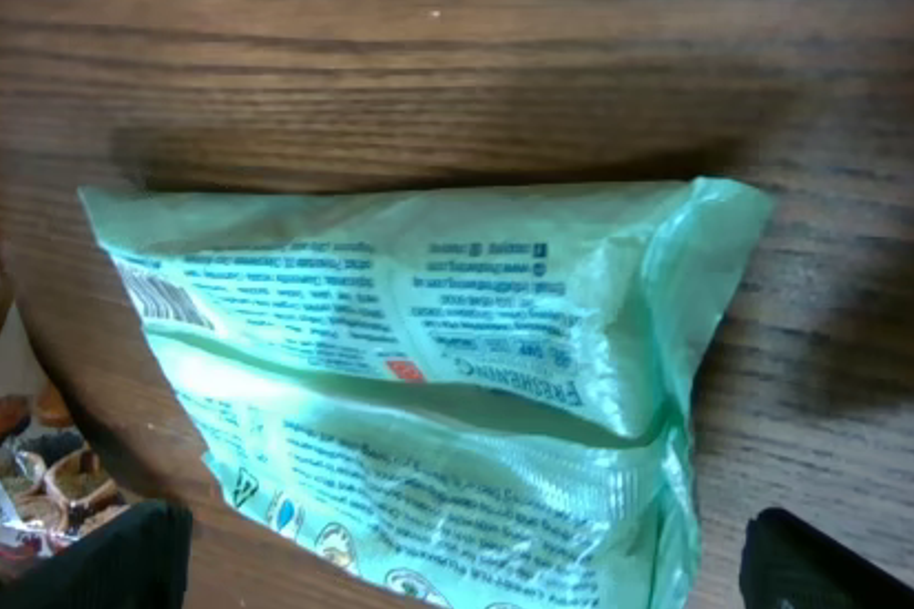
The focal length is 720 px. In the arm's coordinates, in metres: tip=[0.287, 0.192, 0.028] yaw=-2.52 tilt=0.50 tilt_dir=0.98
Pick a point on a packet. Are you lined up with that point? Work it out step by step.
Packet: at (428, 348)
Going straight down, the gripper lands at: (499, 490)
Offset right in the image ≈ -0.014 m
Offset up in the image ≈ 0.017 m
Image right, in the arm's axes = (cos(yaw), sin(yaw)) = (cos(-2.52), sin(-2.52)) = (-0.813, -0.582)
Image up, in the arm's axes = (-sin(yaw), cos(yaw)) = (0.582, -0.813)
Move = offset right · image right + offset up · image up = -0.014 · (-0.813, -0.582) + 0.017 · (0.582, -0.813) = (0.021, -0.006) m
Target = tip + move = (0.287, 0.192) + (0.021, -0.006) = (0.308, 0.186) m
Distance to move = √(0.021² + (-0.006)²) = 0.022 m
Lined up (within 0.02 m)? 0.022 ≥ 0.02, so no
